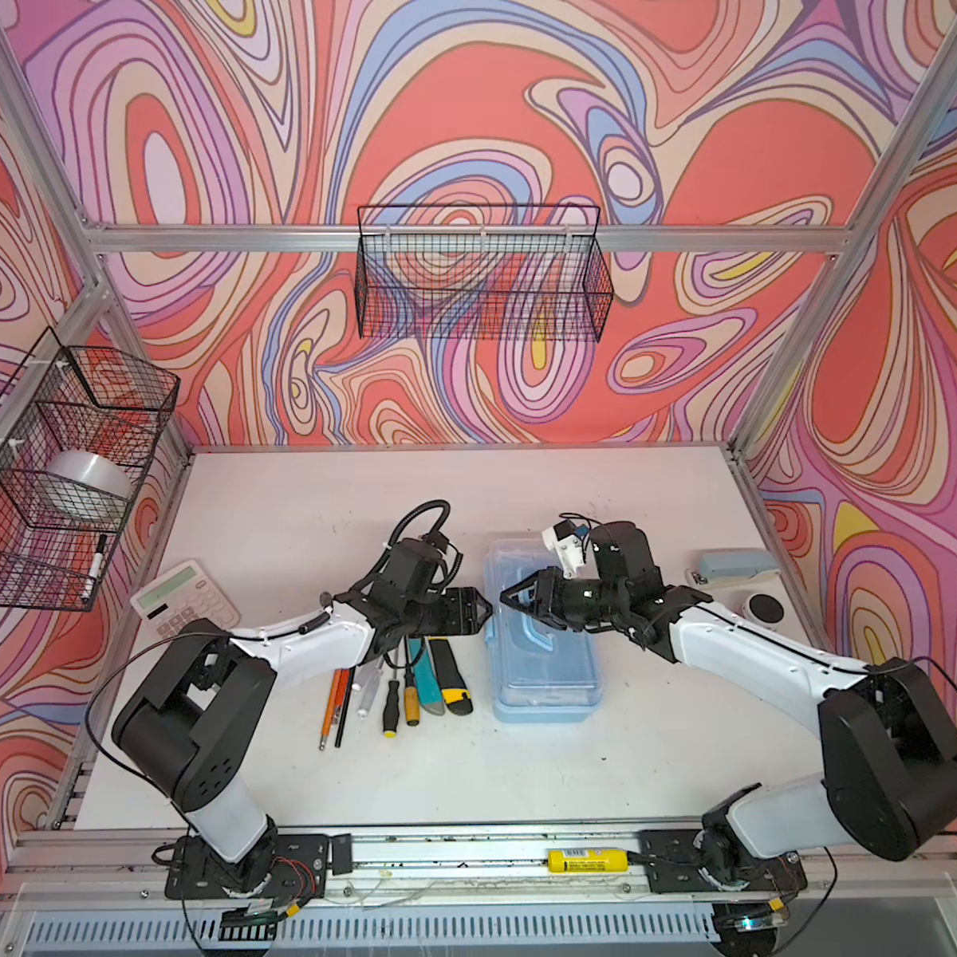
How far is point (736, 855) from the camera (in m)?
0.656
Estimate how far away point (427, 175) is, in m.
0.882
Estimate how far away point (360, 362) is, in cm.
113.0
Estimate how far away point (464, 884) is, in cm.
73.8
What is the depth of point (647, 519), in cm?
112.7
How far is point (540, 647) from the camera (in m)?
0.813
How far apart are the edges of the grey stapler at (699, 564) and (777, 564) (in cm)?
14.2
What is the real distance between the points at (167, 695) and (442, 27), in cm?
84.8
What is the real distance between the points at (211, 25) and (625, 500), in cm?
98.1
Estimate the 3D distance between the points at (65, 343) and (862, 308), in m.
1.229
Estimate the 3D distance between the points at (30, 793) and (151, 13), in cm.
102.8
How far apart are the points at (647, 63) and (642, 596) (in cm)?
70.5
